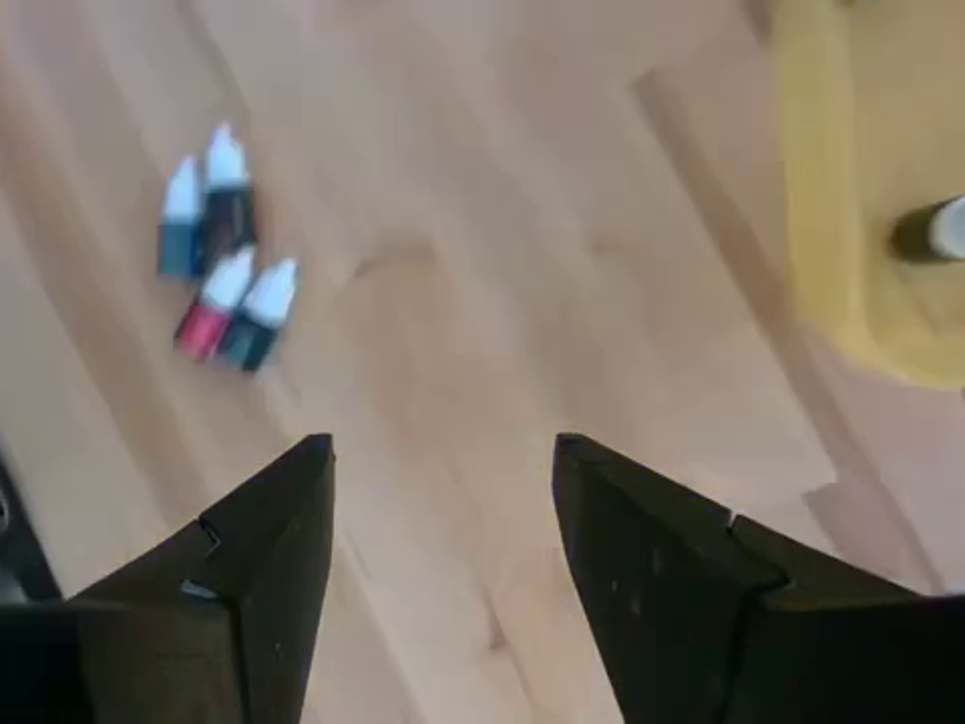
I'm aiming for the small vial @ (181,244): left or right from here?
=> Left.
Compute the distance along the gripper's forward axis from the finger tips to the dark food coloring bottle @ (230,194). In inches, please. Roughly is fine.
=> 7 inches.
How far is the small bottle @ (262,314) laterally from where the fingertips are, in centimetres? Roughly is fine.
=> 6 centimetres left.
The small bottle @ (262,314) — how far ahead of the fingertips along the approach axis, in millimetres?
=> 149 millimetres.
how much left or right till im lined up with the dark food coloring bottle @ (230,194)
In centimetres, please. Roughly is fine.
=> 8 centimetres left.
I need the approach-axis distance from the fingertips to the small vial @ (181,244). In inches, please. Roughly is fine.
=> 6 inches.
